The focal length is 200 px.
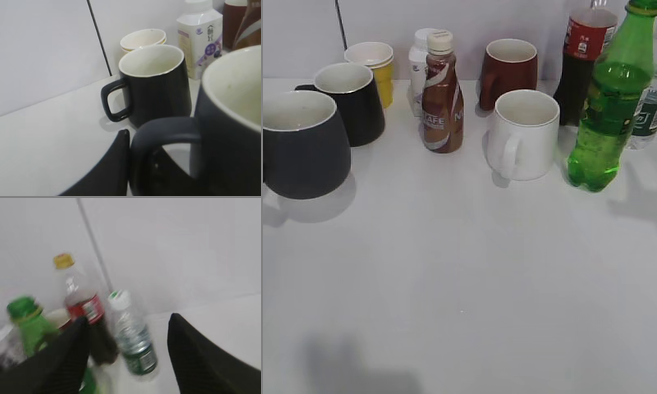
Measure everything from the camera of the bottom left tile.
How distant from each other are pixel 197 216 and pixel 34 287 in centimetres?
44.6

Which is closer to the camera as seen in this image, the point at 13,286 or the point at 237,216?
the point at 237,216

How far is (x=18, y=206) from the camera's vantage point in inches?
16.74

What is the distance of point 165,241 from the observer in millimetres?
413

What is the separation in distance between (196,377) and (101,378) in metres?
0.313

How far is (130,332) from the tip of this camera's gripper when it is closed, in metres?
0.178

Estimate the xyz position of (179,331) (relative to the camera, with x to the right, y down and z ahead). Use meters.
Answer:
(0.023, 0.021, 0.098)

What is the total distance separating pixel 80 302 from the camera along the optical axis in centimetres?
32.9

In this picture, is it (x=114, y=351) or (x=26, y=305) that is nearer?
(x=26, y=305)

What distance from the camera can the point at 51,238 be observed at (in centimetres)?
46.4

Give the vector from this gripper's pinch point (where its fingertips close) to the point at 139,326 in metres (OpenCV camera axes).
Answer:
(0.014, 0.032, 0.179)

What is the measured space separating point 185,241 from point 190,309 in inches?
5.96

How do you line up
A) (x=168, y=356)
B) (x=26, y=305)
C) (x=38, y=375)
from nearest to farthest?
(x=38, y=375), (x=26, y=305), (x=168, y=356)

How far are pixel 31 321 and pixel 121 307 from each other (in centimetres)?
12.3

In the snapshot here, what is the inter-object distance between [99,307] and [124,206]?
20.4cm

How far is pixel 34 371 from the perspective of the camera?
0.066 meters

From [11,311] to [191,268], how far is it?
35.0cm

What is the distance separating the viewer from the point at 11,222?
456 millimetres

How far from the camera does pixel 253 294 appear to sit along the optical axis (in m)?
0.438

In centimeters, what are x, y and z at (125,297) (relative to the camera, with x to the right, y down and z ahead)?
(-0.9, 1.4, 29.3)

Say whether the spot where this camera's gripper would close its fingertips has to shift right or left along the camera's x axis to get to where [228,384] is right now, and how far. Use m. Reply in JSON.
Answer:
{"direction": "right", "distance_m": 0.029}

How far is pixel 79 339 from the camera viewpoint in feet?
0.325

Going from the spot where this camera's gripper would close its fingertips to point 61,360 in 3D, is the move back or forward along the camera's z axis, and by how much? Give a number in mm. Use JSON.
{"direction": "back", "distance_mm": 46}

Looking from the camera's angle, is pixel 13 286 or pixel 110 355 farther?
pixel 13 286

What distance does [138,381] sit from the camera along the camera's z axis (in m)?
0.332

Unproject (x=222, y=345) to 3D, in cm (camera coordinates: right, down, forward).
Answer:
(15.9, 9.8, 35.2)

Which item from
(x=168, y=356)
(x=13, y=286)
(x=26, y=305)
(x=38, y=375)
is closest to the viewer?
(x=38, y=375)
